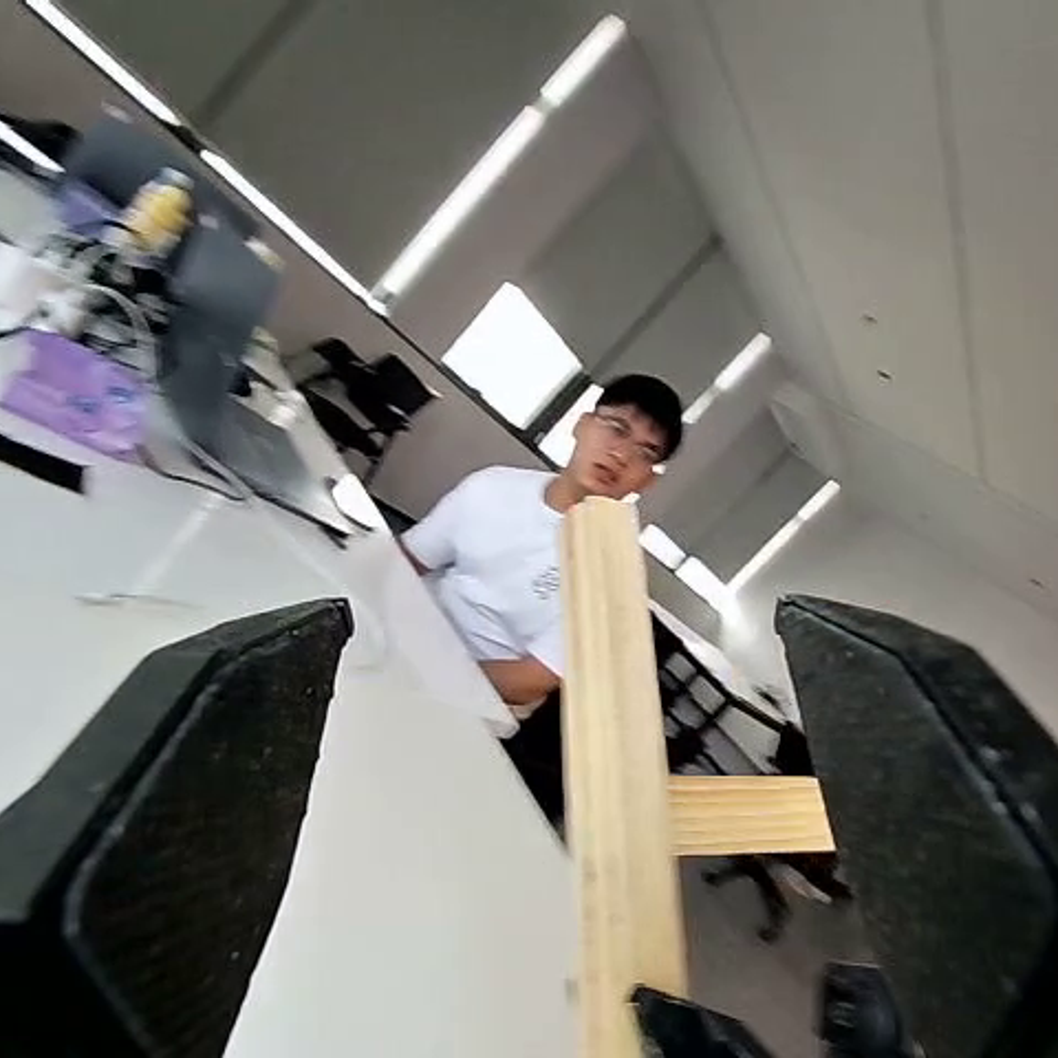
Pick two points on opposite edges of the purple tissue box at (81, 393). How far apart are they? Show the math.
Actual size ~ 8.3 cm
Edge pixels: (62, 435), (99, 355)
Size in the image = sqrt((99 - 62)**2 + (435 - 355)**2) = 88 px
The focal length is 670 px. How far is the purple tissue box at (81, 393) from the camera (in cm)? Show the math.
Distance = focal length * actual size / size in the image = 670 * 8.3 / 88 = 63.2 cm
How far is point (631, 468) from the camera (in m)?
1.145
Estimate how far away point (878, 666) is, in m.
0.073
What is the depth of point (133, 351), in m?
0.817
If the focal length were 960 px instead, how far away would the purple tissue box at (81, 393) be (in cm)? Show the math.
Distance = focal length * actual size / size in the image = 960 * 8.3 / 88 = 90.5 cm
